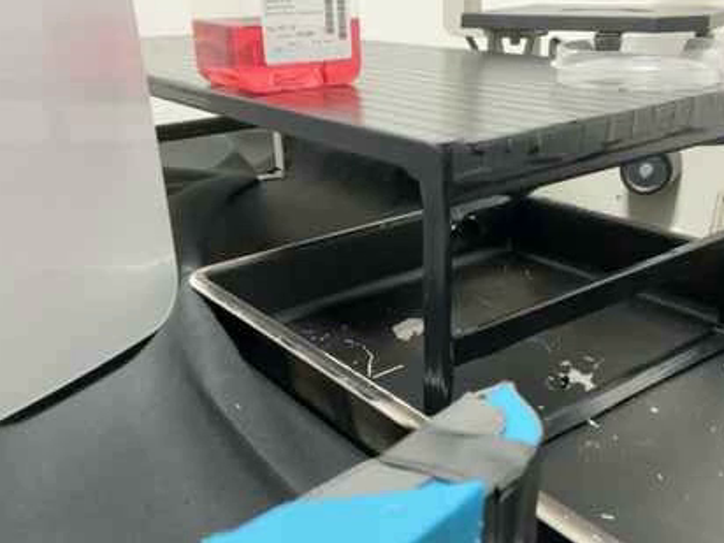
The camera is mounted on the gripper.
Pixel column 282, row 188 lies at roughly 85.5 cm from the camera.
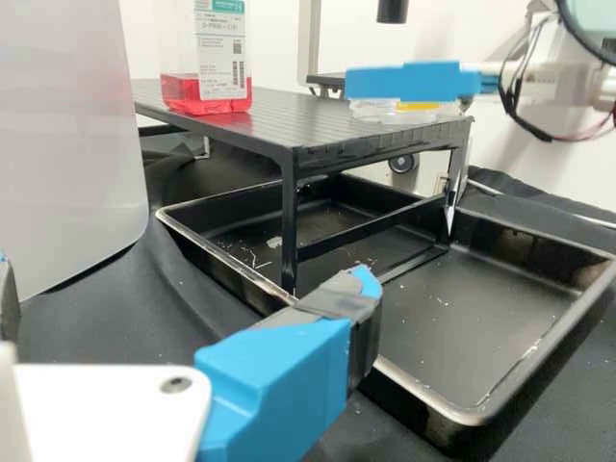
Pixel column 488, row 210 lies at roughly 61.1 cm from the camera.
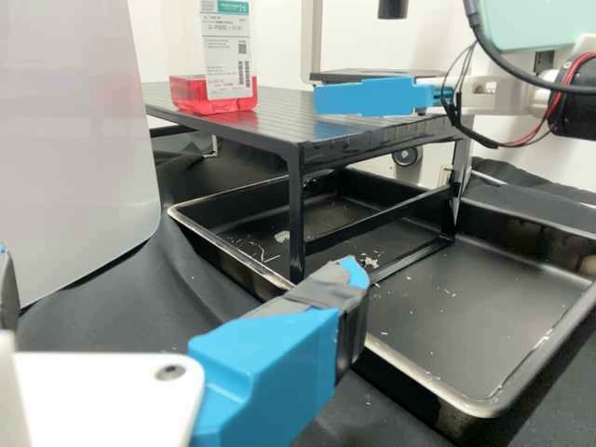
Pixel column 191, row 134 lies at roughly 99.0 cm from the camera.
